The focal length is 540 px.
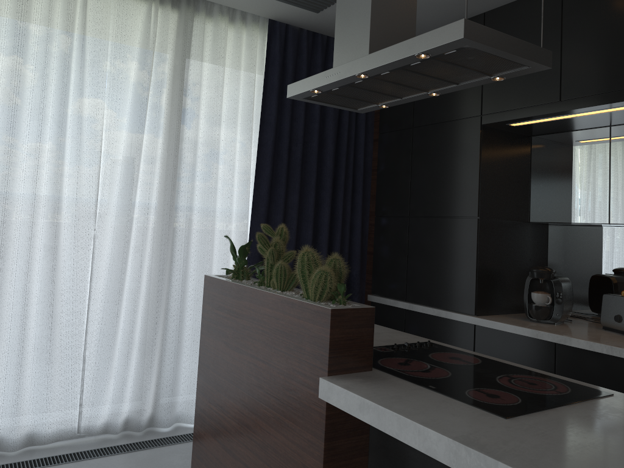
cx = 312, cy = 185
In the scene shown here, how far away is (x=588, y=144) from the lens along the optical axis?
10.2 ft

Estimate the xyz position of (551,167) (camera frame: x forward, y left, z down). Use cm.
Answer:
(327, -146, -11)

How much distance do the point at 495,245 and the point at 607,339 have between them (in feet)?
2.60

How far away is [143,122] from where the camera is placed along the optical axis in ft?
10.0

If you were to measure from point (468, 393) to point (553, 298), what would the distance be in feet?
5.64

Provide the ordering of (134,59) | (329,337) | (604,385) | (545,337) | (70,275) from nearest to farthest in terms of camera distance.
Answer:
(329,337) < (604,385) < (545,337) < (70,275) < (134,59)

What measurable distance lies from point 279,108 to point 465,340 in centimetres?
186

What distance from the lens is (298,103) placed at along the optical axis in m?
3.64

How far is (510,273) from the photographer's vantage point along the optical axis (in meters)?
3.25

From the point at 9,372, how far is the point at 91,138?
127 cm

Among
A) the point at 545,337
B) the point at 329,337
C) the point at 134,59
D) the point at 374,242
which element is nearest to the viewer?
the point at 329,337

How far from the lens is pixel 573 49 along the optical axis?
2709mm

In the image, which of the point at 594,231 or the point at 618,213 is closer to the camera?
the point at 618,213

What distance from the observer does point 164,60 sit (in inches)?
126

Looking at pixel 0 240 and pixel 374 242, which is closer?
pixel 0 240

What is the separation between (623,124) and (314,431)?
7.81ft

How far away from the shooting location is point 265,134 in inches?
137

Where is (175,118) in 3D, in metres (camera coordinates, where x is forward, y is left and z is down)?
(3.20, 0.81, -0.40)

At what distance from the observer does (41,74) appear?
9.30ft

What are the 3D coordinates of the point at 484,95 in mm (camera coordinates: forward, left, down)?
(3152, -1012, -527)

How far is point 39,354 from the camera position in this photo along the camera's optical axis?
2.79 m

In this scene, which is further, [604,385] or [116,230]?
[116,230]

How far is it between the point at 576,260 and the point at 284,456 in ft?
7.58
